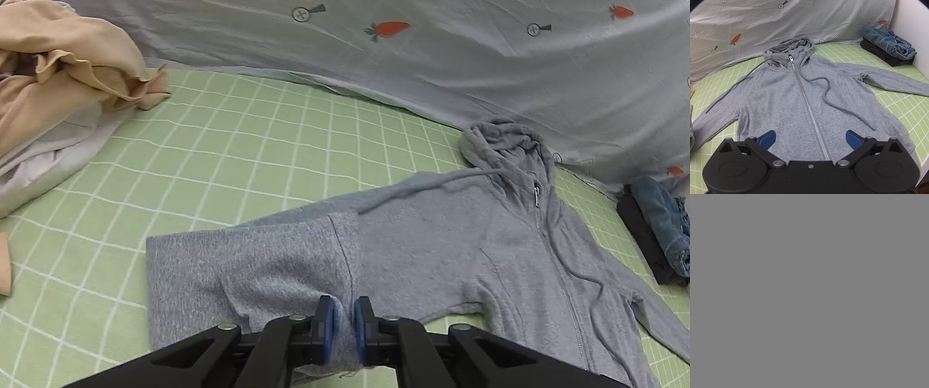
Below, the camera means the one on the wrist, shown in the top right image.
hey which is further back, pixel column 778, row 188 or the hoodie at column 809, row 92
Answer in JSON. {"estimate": "hoodie at column 809, row 92"}
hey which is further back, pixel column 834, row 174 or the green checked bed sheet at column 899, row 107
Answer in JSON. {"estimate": "green checked bed sheet at column 899, row 107"}
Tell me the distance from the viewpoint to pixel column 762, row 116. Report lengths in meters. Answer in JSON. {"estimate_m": 0.229}
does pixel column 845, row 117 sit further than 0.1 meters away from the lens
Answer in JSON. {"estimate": true}
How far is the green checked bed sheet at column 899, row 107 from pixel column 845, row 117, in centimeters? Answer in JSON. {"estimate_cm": 18.4}
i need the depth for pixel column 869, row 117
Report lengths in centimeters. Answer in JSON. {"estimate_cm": 21.4}
